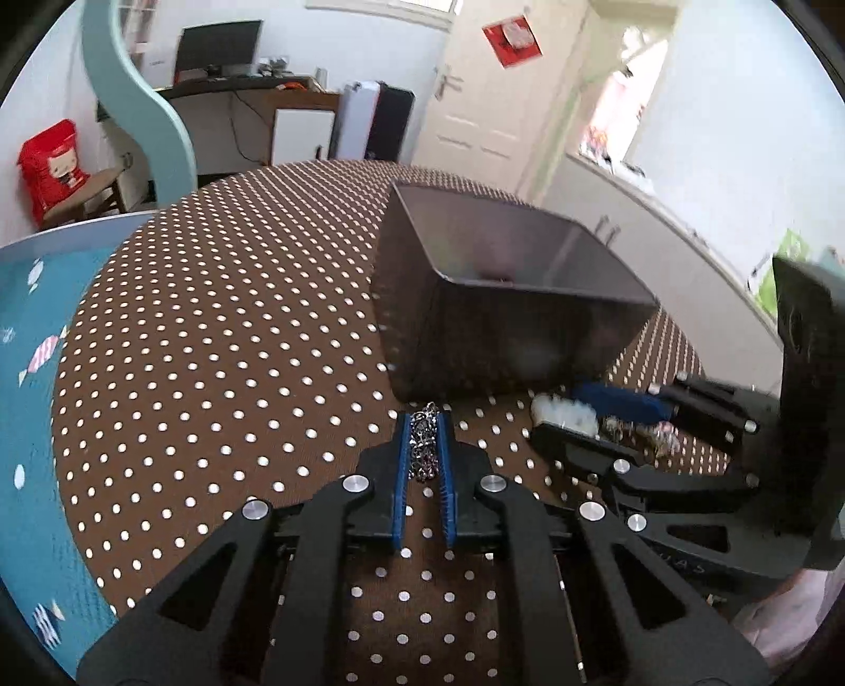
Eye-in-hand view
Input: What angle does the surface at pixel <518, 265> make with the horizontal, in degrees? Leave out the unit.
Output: 90
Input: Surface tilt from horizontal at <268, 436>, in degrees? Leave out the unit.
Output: 0
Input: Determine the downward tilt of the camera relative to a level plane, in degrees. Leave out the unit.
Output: 44
